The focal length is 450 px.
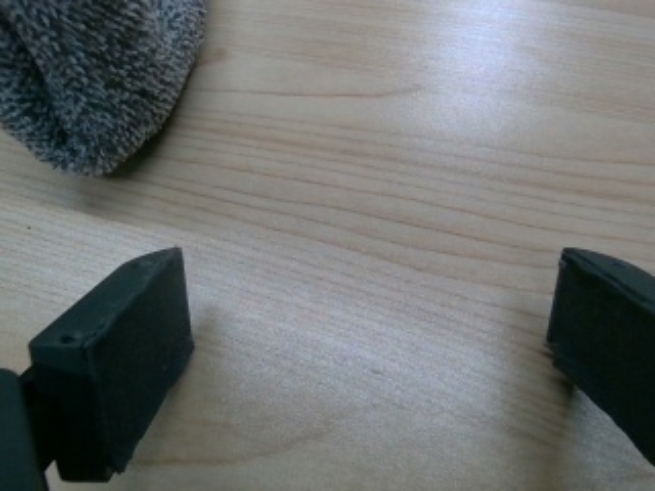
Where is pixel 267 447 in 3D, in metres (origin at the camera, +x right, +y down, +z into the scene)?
(-0.012, 0.041, 0.091)

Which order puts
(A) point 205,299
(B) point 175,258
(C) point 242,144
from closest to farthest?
(B) point 175,258
(A) point 205,299
(C) point 242,144

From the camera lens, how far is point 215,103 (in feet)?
0.452

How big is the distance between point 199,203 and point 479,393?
0.275 ft

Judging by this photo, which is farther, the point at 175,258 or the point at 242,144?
the point at 242,144

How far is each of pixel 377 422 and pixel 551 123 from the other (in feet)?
0.332

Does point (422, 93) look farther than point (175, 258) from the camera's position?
Yes

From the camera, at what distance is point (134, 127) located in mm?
109

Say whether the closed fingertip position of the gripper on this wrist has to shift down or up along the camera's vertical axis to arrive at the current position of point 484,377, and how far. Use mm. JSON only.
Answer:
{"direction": "down", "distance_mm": 23}

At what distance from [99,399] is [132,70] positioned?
2.93 inches

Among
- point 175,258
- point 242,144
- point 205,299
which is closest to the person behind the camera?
point 175,258

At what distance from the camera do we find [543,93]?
5.45 inches

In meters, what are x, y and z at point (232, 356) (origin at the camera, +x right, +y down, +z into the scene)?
(-0.021, 0.025, 0.100)

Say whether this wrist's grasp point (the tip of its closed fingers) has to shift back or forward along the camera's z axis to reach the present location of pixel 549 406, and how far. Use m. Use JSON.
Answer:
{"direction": "back", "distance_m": 0.018}

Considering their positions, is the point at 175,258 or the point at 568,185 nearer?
the point at 175,258

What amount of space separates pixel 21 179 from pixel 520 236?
13.7 cm

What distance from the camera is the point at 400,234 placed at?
0.377 ft

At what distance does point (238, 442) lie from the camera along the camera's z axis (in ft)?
0.301

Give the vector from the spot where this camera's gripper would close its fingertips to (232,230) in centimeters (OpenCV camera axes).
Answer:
(-3.5, -1.0, 0.4)

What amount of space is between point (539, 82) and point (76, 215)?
14.3 centimetres

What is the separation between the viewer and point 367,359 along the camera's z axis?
0.327 feet

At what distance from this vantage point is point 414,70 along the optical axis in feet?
0.472

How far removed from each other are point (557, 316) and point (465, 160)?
0.185ft

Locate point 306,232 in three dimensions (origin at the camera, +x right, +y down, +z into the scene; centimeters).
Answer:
(-0.6, -0.3, 11.6)

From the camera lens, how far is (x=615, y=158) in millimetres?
126

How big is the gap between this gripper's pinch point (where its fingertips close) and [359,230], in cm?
1.1

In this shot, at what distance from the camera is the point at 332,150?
0.422ft
